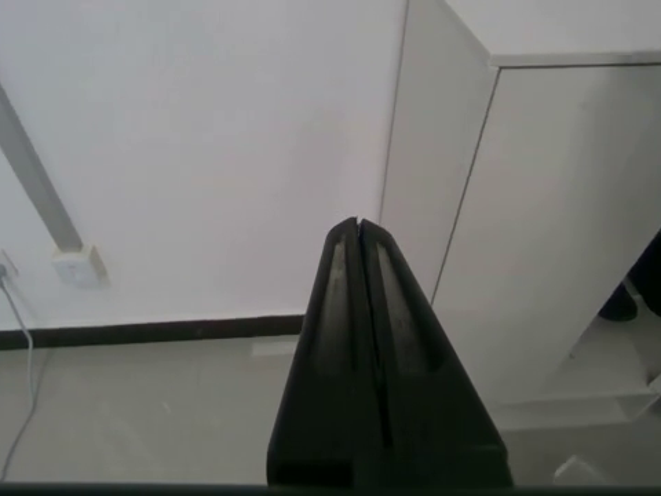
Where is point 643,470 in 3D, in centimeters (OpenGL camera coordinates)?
(57.9, -41.2, -83.6)

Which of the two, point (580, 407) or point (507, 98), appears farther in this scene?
point (580, 407)

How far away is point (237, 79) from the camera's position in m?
0.593

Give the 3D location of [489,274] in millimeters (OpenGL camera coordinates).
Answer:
(173, -29, -496)

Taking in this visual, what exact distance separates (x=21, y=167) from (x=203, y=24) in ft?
1.104

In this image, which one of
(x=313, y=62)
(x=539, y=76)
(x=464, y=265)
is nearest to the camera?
(x=539, y=76)

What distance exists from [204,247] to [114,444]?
1.349ft

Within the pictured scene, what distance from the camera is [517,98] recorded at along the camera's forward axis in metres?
0.341

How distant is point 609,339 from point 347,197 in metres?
0.582

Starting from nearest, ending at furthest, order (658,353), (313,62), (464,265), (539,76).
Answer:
1. (539,76)
2. (464,265)
3. (313,62)
4. (658,353)

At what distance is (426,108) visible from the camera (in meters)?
0.486

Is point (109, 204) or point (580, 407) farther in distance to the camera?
point (580, 407)

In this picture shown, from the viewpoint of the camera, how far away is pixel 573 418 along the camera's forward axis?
0.881m

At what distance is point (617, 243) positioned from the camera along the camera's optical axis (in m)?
0.489

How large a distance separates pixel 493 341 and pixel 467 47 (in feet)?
1.277

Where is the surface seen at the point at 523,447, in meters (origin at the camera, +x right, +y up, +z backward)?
(0.365, -0.376, -0.852)

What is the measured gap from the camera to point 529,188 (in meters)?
0.411

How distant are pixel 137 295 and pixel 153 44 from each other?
0.488 meters

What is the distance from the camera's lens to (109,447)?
2.713ft

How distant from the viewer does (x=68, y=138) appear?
628 millimetres

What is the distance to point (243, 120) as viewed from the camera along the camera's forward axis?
633 mm

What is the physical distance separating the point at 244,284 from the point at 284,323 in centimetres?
14.1

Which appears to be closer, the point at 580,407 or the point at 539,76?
the point at 539,76
